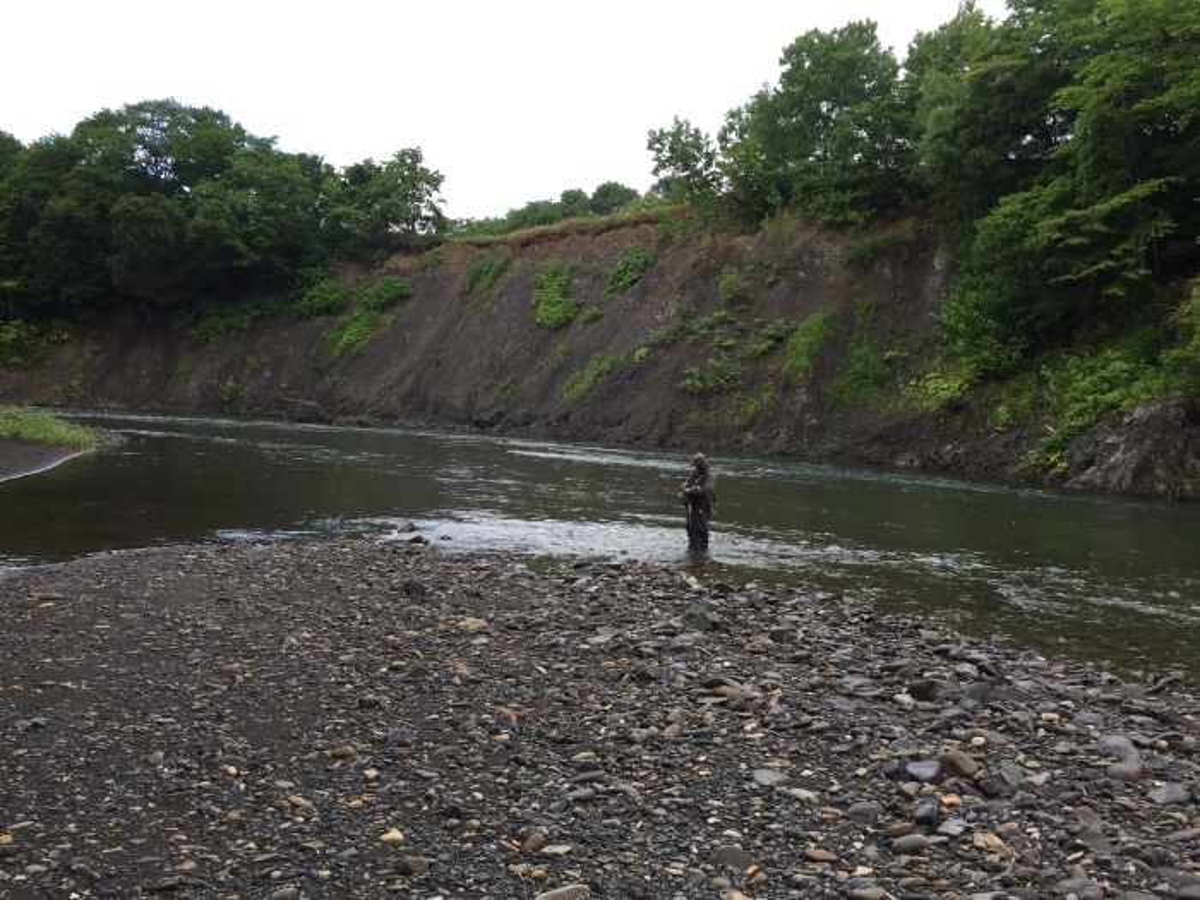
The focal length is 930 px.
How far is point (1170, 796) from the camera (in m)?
6.166
